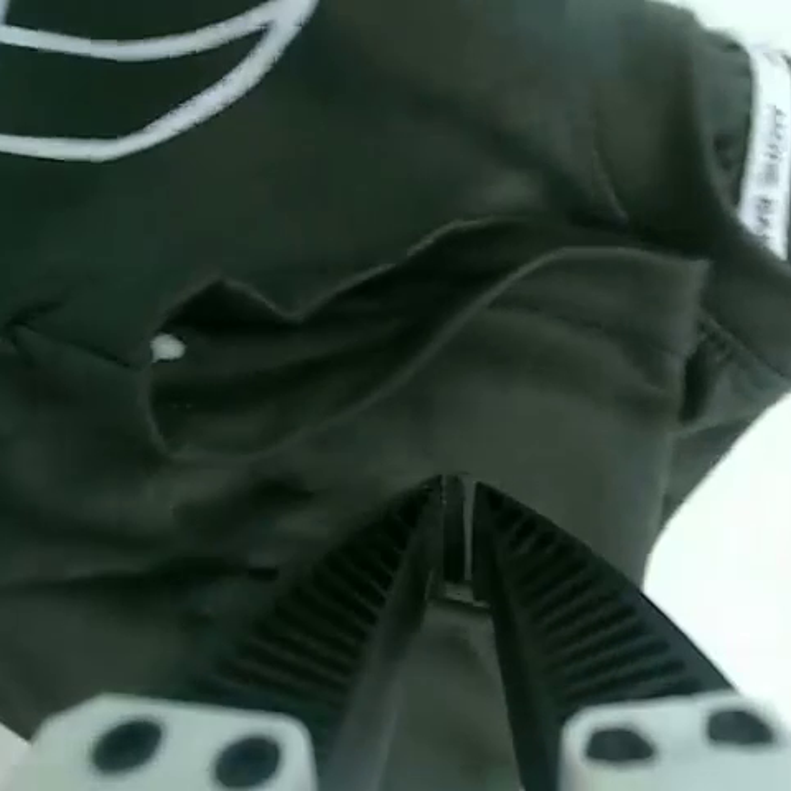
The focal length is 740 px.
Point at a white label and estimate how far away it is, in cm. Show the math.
Location: (765, 149)
Edge pixels: (765, 245), (775, 51)
Size in the image = √((775 - 765)² + (245 - 51)²) = 194 px
Actual size ≈ 3.4 cm
Distance = focal length × actual size / size in the image = 740 × 3.4 / 194 = 13.0 cm
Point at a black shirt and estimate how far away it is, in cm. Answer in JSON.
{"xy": [371, 313], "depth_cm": 14.4}
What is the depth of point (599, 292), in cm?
13.8
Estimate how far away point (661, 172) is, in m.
0.131
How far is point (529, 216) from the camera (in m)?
0.139
